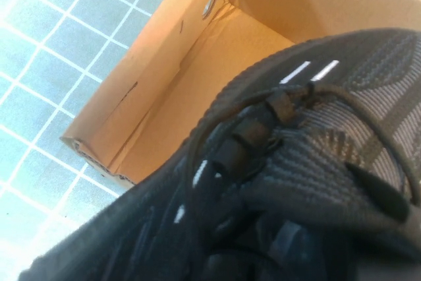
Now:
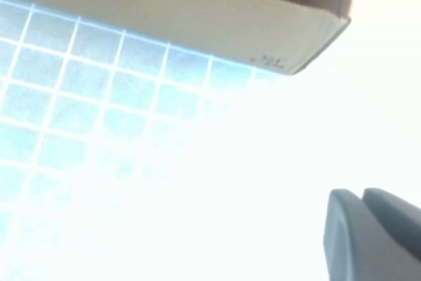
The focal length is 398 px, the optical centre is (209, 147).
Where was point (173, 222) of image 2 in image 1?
out of view
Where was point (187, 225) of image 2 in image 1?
out of view
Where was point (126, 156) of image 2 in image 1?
out of view
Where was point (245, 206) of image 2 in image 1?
out of view
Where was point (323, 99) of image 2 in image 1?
out of view
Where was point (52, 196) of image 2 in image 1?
out of view
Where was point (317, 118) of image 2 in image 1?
out of view
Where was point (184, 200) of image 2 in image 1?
out of view
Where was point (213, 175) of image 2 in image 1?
out of view
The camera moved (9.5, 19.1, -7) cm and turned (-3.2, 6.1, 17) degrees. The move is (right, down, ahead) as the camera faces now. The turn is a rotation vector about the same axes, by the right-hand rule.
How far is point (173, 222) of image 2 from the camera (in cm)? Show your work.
Same point in image 1: out of view, so can't triangulate
Estimated depth ≈ 39.7 cm
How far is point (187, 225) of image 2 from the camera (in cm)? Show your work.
Same point in image 1: out of view, so can't triangulate
Estimated depth ≈ 39.8 cm
